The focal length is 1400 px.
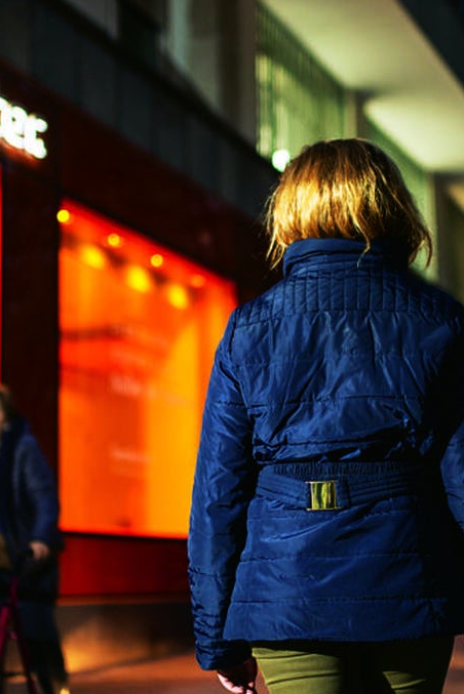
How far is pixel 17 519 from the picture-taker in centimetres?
706

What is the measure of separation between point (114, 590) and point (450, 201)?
51.2 ft

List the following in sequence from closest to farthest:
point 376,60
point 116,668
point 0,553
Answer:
point 0,553 < point 116,668 < point 376,60

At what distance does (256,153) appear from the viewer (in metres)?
15.4

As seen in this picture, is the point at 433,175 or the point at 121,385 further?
the point at 433,175

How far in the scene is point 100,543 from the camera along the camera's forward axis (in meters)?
11.6

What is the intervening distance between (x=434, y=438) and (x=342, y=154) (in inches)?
23.7

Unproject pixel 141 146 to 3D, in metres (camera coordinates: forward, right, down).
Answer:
(12.89, -0.83, -1.84)

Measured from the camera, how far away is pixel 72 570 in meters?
11.1

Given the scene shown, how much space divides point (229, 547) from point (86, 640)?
8.44 m

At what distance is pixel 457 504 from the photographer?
8.76 ft

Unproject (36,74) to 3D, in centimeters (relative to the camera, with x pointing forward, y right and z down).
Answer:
(1132, -157, -219)

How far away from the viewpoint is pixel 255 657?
272 centimetres

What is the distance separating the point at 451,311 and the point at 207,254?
11.4 metres

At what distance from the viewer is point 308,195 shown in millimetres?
2826

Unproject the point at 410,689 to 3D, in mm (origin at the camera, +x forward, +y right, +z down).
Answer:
(2637, 337, 648)

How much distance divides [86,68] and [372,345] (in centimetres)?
985

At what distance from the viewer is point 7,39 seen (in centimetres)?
1091

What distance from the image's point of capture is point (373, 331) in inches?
107

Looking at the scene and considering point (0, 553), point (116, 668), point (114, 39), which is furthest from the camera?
point (114, 39)

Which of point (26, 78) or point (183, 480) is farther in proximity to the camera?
point (183, 480)

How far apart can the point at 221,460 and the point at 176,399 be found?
11.1m

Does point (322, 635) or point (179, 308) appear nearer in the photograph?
point (322, 635)
